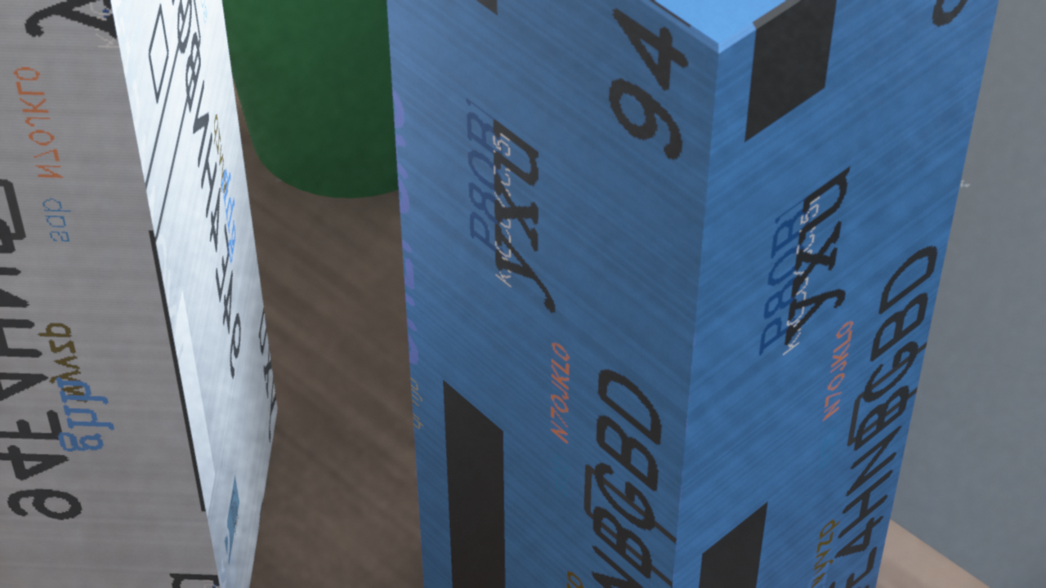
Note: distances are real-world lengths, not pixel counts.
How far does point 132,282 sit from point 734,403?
107 mm

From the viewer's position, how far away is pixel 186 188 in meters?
0.40

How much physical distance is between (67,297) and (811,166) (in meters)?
0.14

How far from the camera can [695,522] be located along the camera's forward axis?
372 mm

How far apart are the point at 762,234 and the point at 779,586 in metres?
0.11

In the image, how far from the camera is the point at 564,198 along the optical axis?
0.34m

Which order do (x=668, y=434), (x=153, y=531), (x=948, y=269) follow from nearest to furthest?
(x=668, y=434), (x=153, y=531), (x=948, y=269)

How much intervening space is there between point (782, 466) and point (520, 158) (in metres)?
0.08

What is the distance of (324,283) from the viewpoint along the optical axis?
1.801ft

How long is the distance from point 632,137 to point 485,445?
110 mm

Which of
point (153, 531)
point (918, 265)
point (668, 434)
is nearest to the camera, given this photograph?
point (668, 434)

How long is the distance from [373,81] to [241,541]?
126 millimetres

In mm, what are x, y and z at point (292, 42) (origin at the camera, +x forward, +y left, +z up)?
(522, 56, 61)

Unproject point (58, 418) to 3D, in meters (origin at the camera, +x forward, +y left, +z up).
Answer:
(0.407, 0.088, -0.024)

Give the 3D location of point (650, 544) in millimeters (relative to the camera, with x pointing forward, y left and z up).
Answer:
(379, -22, -44)

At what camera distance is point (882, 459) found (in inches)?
16.50

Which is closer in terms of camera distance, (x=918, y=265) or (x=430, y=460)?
(x=918, y=265)

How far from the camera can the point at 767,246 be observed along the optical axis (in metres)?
0.33

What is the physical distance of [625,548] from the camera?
387mm

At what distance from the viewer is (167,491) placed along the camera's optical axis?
1.386 feet

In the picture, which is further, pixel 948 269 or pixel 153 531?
pixel 948 269

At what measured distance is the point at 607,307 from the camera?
347mm
